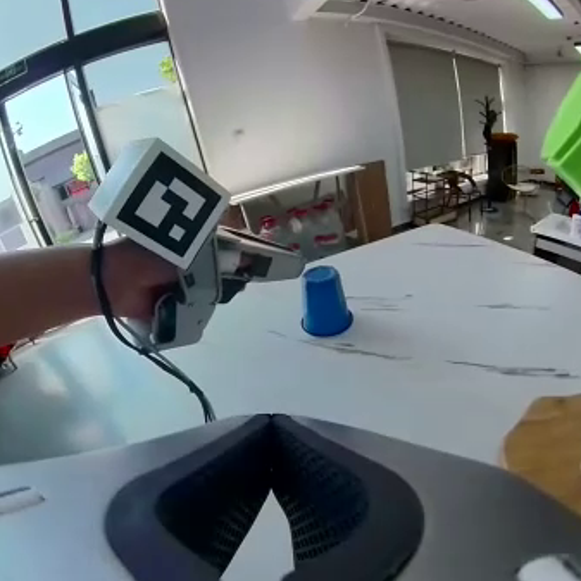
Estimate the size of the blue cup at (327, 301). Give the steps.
Real size ≈ 9.4 cm
Edge pixels: (327, 266), (327, 337)
Apparent size = 337 − 266 = 71 px
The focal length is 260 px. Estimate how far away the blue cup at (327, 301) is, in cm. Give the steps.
Distance from the camera = focal length × real size / apparent size = 260 × 9.4 / 71 = 34.4 cm
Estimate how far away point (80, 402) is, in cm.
32.5
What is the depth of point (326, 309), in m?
0.329
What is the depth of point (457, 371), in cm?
23.5
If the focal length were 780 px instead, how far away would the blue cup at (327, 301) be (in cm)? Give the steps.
Distance from the camera = focal length × real size / apparent size = 780 × 9.4 / 71 = 103.3 cm
